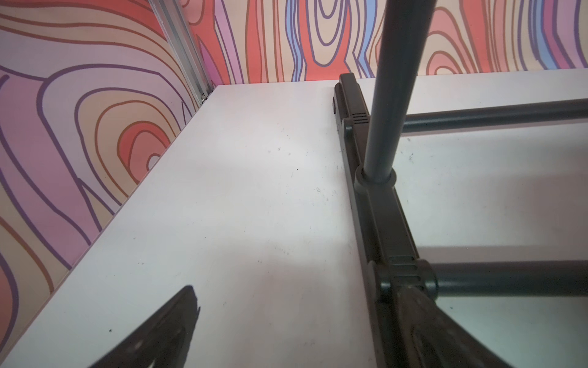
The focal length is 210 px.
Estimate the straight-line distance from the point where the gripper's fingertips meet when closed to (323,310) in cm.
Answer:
7.4

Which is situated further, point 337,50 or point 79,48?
point 337,50

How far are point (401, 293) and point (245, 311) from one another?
118mm

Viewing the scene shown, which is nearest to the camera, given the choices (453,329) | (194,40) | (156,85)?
(453,329)

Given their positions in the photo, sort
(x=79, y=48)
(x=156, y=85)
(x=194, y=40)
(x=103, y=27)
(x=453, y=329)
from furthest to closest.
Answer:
1. (x=194, y=40)
2. (x=156, y=85)
3. (x=103, y=27)
4. (x=79, y=48)
5. (x=453, y=329)

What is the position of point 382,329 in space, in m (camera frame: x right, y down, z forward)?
(0.053, 0.085, 0.125)

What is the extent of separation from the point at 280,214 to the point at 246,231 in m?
0.037

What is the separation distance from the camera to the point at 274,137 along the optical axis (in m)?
0.292

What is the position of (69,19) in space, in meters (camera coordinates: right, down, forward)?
(-0.263, -0.175, 0.239)

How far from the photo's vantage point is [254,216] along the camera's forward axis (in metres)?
0.213

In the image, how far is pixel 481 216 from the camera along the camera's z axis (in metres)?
0.184

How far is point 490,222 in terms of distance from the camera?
0.590ft

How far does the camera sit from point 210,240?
0.201 m

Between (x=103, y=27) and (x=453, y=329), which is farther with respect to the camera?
(x=103, y=27)

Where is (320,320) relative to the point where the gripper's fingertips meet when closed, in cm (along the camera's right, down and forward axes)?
(1.8, 4.5, 5.4)

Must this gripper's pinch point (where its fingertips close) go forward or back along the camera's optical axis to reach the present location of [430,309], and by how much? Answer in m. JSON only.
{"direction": "back", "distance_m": 0.019}

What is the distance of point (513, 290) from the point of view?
123 mm

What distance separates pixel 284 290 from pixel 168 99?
1.259 ft

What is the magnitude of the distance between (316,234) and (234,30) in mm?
386

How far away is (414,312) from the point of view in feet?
0.271

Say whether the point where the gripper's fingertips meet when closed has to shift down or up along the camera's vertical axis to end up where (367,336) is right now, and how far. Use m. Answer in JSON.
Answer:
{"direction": "down", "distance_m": 0.049}

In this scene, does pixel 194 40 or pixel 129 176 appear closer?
pixel 129 176

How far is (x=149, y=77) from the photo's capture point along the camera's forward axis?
0.342 metres

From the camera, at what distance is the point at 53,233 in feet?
0.757

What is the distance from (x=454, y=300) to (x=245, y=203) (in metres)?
0.194

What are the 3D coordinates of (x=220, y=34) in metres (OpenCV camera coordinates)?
(-0.141, -0.260, 0.390)

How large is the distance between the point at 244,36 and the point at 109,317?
42.4 cm
